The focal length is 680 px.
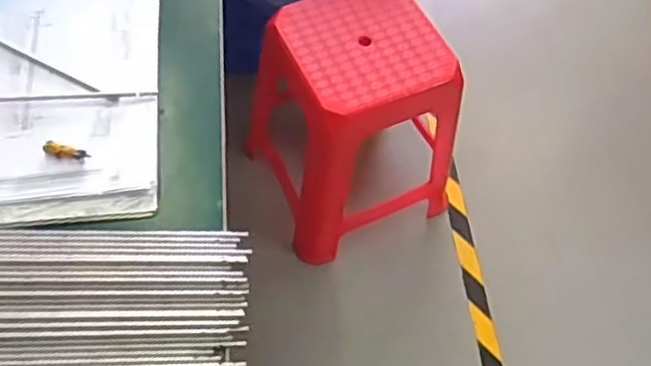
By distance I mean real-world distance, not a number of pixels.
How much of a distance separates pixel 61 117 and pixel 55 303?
0.634 feet

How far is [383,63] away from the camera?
3.658 ft

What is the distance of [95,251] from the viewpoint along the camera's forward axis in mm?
607

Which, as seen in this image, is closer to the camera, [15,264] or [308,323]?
[15,264]

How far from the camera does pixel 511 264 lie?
2.099 metres

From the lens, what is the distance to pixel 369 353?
4.052ft

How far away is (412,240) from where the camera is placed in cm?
137.6

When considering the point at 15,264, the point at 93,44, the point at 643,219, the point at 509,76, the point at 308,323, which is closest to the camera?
the point at 15,264

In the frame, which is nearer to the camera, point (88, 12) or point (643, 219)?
point (88, 12)

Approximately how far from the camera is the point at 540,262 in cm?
203.6

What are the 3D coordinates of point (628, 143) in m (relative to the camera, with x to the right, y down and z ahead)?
(0.808, -0.105, 1.803)

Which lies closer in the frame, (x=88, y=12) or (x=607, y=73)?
(x=88, y=12)

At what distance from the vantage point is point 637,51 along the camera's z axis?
1791 millimetres

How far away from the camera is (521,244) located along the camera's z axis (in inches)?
82.32

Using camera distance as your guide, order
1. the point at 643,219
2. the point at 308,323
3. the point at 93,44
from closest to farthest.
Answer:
the point at 93,44, the point at 308,323, the point at 643,219

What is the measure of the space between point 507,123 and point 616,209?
433 mm

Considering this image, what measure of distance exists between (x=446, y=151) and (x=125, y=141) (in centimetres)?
73.0

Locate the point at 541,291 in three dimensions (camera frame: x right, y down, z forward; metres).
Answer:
(0.648, 0.327, 2.038)

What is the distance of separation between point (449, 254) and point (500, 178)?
866 millimetres

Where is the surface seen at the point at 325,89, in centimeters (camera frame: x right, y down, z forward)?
(-0.1, -15.1, 108.5)

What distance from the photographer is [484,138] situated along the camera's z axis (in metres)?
2.196

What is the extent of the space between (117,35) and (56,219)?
0.219 meters

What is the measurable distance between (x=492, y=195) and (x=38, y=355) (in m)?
1.794
